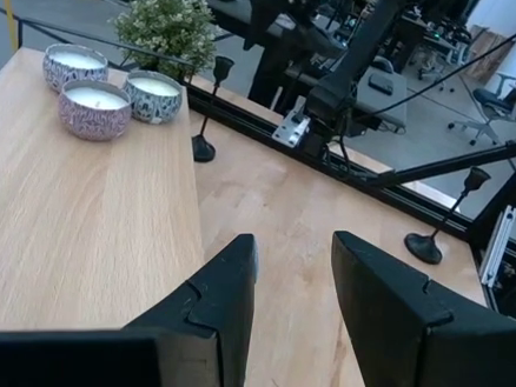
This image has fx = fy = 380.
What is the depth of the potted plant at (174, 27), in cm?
65.0
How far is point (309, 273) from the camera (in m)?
0.519
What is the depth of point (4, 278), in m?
0.211
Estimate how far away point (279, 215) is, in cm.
60.3
